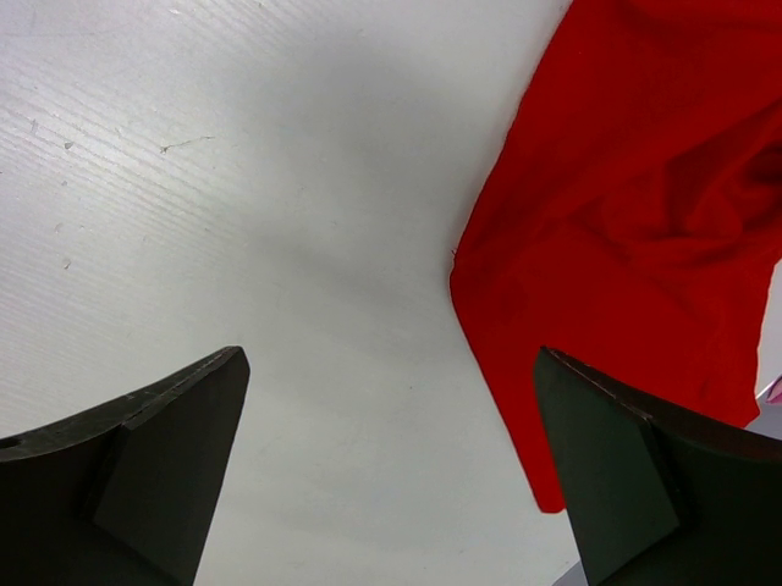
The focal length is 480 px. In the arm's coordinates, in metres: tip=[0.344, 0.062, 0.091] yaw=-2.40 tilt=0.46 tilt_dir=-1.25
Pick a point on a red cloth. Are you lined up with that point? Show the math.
Red cloth: pixel (620, 247)
Spot straight below the gripper: (352, 257)
Offset right in the picture ≈ 0.128 m
Offset up in the picture ≈ 0.001 m
Picture right, in the arm's axes = (cos(yaw), sin(yaw)) = (cos(-2.40), sin(-2.40)) = (-0.737, -0.675)
Picture up, in the arm's axes = (-sin(yaw), cos(yaw)) = (0.675, -0.737)
Move = offset right × picture right + offset up × picture up = 0.128 × (-0.737, -0.675) + 0.001 × (0.675, -0.737) = (-0.094, -0.087) m
New position = tip + move = (0.344, 0.062) + (-0.094, -0.087) = (0.250, -0.025) m
Length of the move = √((-0.094)² + (-0.087)²) = 0.128 m
Lined up (within 0.02 m)? 0.128 ≥ 0.02, so no
